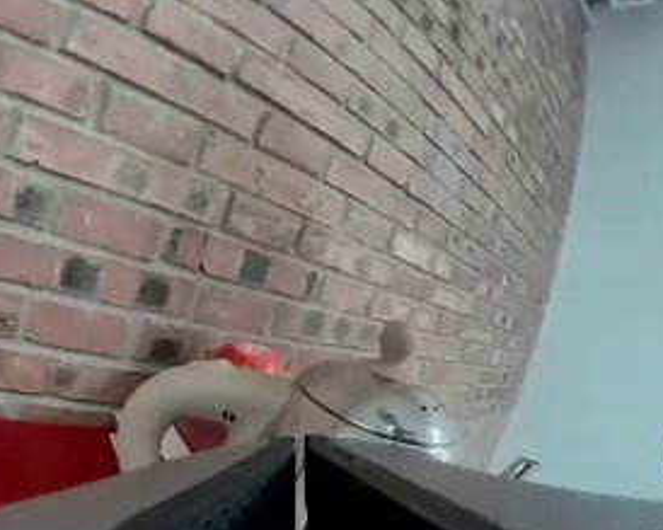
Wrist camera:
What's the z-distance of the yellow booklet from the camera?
I can't see the yellow booklet here.

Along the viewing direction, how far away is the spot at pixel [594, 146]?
52.4 inches.

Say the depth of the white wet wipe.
I don't see any white wet wipe in this image.

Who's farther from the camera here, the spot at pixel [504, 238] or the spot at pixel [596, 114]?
The spot at pixel [596, 114].

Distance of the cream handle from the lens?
7.1 inches.

